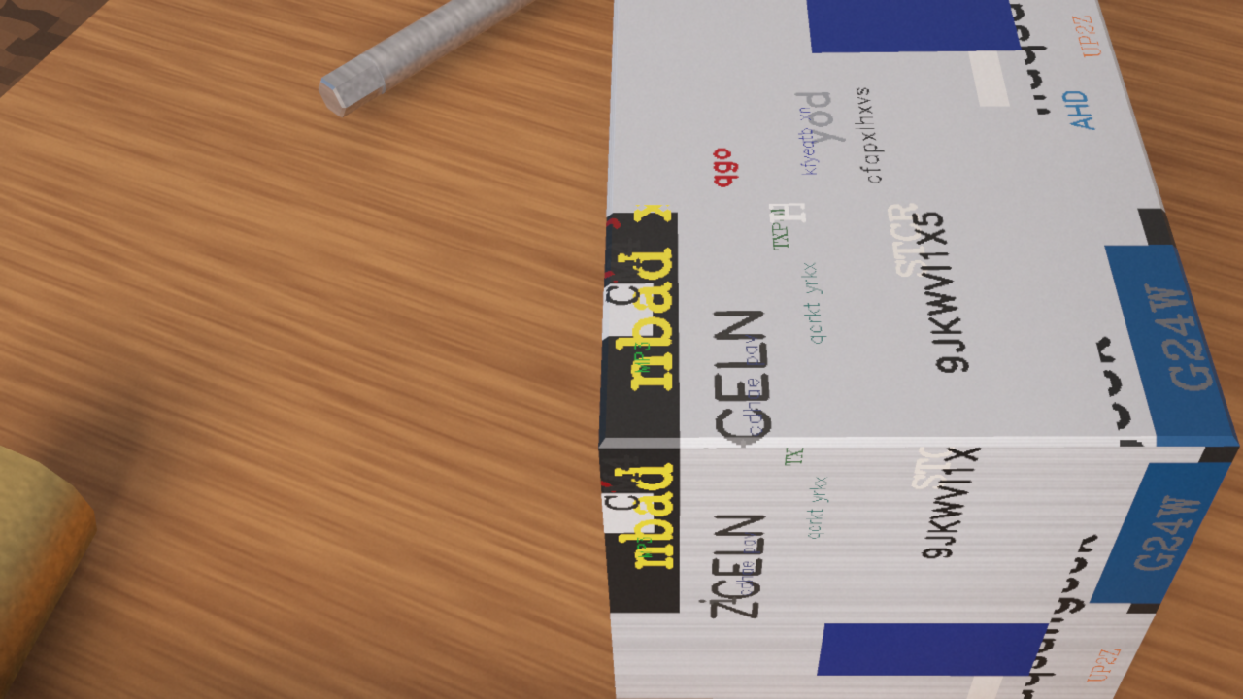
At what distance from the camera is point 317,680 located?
206 mm

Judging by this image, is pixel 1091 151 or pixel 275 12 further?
pixel 275 12

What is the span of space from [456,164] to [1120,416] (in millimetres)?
152

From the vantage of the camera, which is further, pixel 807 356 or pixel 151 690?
pixel 151 690

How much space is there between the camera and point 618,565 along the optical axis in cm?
17.5

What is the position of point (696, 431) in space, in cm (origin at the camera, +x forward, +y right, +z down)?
(15.6, 0.8, 0.9)

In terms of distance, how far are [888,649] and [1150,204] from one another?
0.066 meters

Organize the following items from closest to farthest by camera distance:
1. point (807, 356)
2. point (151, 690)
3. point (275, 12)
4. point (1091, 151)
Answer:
1. point (807, 356)
2. point (1091, 151)
3. point (151, 690)
4. point (275, 12)

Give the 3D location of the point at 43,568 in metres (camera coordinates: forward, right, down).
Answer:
(0.200, -0.080, 0.030)

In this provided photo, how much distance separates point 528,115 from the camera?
0.929 ft

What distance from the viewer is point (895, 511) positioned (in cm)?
16.4

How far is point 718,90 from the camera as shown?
193 millimetres

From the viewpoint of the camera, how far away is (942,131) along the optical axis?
186mm

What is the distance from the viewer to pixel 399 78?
0.910ft

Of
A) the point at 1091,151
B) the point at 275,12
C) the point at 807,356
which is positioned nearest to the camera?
the point at 807,356

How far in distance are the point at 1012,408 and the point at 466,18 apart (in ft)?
0.533

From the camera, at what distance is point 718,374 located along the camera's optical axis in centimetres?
16.1

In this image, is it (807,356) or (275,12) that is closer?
(807,356)

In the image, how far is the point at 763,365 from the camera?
6.37 inches

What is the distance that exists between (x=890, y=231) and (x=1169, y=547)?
0.162 ft

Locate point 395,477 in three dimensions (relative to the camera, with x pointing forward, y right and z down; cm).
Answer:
(22.8, -3.6, 2.0)

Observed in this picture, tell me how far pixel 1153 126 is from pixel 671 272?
0.145m

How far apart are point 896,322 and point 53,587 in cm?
12.4
